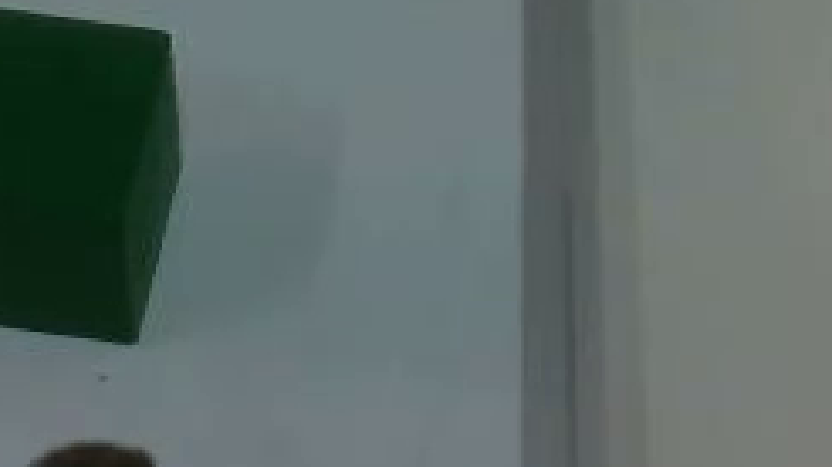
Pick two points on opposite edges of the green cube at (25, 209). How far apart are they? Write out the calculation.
True size ≈ 6.4 cm
Edge pixels: (10, 323), (52, 18)
Size in the image = √((52 - 10)² + (323 - 18)²) = 308 px
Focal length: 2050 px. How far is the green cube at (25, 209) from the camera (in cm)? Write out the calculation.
Distance = focal length · true size / size in the image = 2050 · 6.4 / 308 = 42.6 cm
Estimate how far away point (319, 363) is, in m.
0.43
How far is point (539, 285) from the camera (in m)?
0.44
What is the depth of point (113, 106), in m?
0.41
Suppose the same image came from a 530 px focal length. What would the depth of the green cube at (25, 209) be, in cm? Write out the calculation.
Distance = focal length · true size / size in the image = 530 · 6.4 / 308 = 11.0 cm
